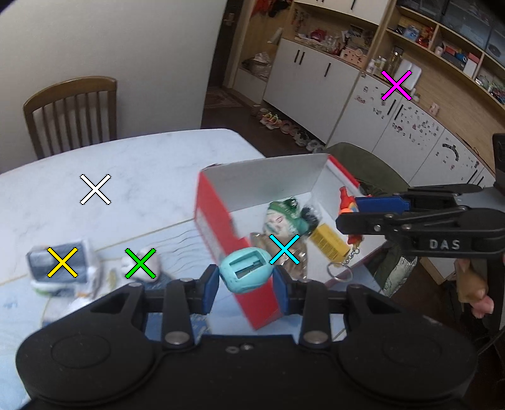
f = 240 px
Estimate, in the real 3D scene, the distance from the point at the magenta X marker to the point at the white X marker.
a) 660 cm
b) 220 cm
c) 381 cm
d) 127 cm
b)
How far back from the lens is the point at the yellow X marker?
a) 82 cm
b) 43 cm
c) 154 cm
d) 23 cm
d)
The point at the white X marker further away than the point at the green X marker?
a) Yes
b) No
a)
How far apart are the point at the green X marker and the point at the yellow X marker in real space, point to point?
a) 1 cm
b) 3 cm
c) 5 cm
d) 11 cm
d)
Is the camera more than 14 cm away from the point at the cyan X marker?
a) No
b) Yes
b)
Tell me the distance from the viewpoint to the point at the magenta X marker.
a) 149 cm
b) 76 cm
a)
